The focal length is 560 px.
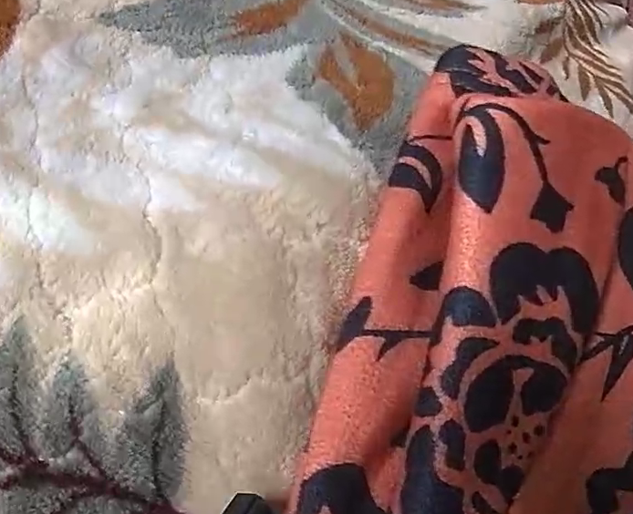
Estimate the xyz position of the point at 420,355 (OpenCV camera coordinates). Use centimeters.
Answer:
(2.1, 2.1, 11.4)

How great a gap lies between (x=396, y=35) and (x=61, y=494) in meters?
0.20

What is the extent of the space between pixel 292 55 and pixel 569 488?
16.0 cm

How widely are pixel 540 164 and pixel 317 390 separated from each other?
0.07 metres

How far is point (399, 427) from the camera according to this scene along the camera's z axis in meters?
0.11

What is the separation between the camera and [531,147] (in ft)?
0.40

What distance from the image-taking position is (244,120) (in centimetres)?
16.3

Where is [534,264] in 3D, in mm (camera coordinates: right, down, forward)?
(45, 1, 111)

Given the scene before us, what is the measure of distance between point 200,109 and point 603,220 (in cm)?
11.7

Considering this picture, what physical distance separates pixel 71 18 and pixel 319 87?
90 millimetres

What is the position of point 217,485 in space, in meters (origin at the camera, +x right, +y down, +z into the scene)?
(-0.024, 0.050, 0.118)

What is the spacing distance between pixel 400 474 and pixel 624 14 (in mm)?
422

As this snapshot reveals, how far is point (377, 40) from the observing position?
0.681 ft

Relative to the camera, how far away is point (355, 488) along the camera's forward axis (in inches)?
4.01

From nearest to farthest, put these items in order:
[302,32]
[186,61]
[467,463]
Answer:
[467,463], [186,61], [302,32]

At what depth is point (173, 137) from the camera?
155 mm

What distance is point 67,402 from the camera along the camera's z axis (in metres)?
0.12

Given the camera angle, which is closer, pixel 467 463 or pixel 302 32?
pixel 467 463

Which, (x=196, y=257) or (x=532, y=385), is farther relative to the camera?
(x=196, y=257)

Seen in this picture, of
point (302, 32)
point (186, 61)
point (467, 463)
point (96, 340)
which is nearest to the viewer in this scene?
point (467, 463)

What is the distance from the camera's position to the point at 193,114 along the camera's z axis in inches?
6.34

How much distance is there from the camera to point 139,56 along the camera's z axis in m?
0.17

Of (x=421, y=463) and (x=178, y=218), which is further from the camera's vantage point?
(x=178, y=218)
